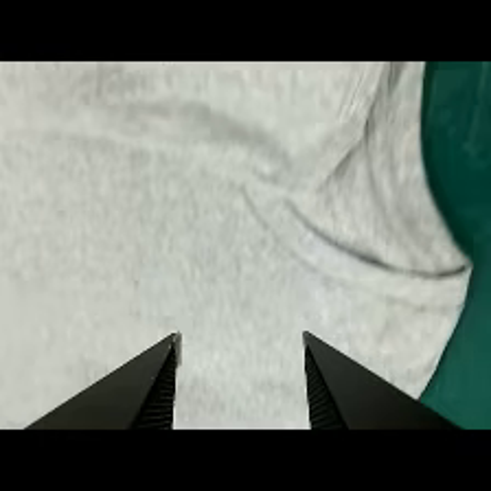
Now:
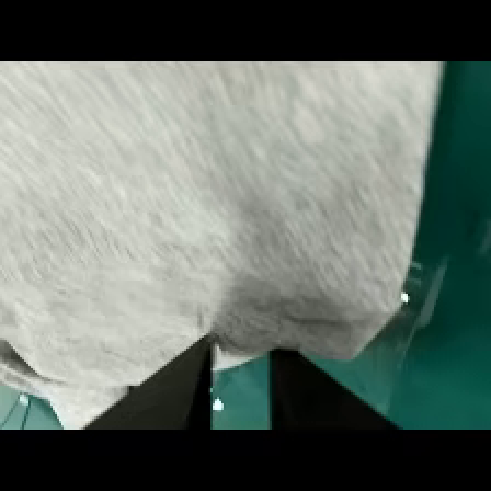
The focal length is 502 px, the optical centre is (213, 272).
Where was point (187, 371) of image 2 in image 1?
on the gripper
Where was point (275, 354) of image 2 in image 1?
on the gripper
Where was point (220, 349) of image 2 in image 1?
moved
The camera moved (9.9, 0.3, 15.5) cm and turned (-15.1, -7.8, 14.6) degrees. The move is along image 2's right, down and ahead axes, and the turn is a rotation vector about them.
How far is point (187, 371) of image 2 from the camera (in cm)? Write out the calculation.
Match in image 1: it moves with the camera, so can't triangulate
Estimated depth ≈ 13.3 cm
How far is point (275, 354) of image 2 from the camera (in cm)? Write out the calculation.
Match in image 1: it moves with the camera, so can't triangulate
Estimated depth ≈ 14.7 cm
